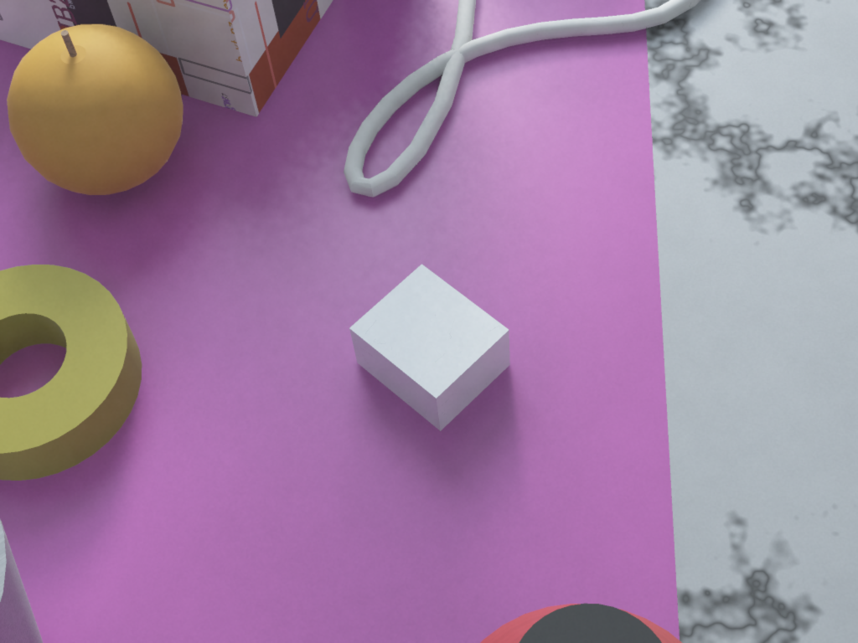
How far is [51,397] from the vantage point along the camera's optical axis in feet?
1.38

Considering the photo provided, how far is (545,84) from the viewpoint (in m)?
0.50

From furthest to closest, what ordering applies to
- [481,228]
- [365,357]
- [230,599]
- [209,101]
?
1. [209,101]
2. [481,228]
3. [365,357]
4. [230,599]

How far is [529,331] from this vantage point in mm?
443

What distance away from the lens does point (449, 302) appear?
42.5 centimetres

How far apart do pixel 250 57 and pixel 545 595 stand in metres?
0.22

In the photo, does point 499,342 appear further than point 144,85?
No

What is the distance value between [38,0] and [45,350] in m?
0.14

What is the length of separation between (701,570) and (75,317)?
8.44 inches

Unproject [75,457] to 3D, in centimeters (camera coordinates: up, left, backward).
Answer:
(-4.3, 11.3, -42.4)

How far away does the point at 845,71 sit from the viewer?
494 mm

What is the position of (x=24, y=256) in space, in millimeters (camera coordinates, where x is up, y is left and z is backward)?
(23, 144, -474)

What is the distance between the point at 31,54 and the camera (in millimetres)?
457

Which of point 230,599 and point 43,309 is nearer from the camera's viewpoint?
point 230,599

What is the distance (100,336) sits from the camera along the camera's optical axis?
430 mm

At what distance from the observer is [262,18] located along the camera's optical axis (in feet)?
1.58

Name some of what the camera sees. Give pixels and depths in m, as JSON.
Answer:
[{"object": "block", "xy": [431, 346], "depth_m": 0.417}]

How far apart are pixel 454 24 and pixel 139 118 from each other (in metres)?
0.14
